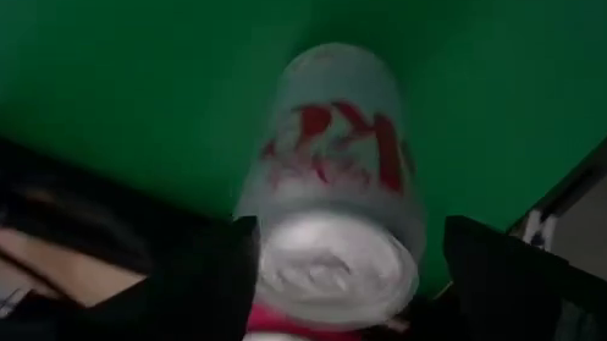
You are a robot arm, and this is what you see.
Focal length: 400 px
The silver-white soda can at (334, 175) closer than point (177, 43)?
yes
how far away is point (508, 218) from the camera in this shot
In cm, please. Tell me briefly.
Point (508, 218) sits 24.9 centimetres from the camera.
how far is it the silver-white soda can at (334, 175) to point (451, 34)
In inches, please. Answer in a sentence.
The direct distance between the silver-white soda can at (334, 175) and point (451, 34) works out to 4.6 inches.
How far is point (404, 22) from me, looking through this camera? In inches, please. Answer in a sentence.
In this image, the depth of point (404, 22) is roughly 7.5 inches.
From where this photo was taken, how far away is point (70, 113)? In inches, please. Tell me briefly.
Point (70, 113) lies at roughly 9.9 inches from the camera.
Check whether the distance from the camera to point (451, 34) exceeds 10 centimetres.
yes
